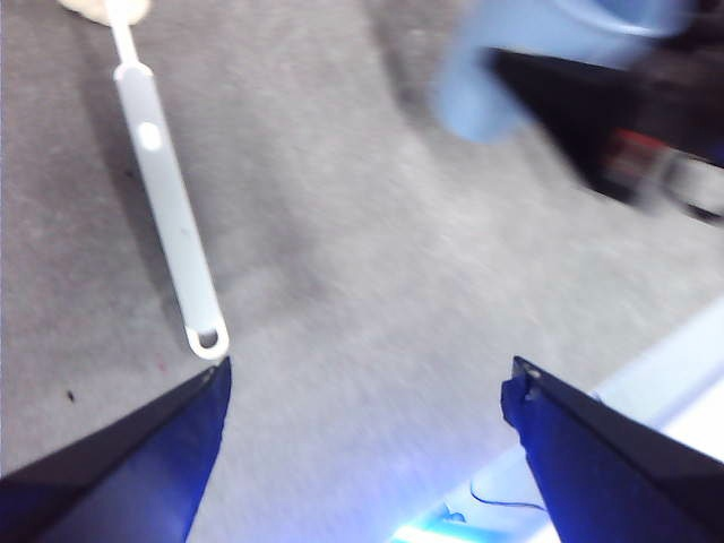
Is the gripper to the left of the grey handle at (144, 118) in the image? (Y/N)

N

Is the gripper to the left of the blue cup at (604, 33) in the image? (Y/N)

Y

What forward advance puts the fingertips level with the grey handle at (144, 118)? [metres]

0.182 m

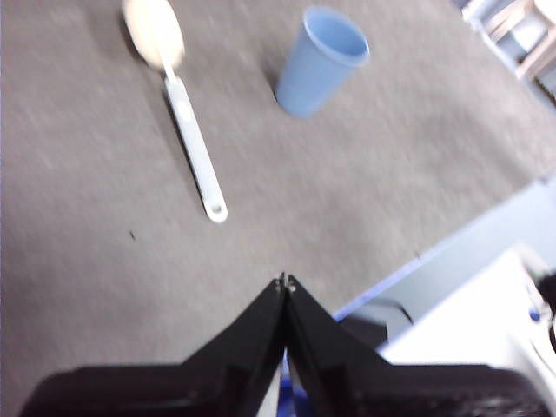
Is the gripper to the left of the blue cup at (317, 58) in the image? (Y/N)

Y

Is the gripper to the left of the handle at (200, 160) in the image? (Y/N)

N

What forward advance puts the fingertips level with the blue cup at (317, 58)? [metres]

0.341 m

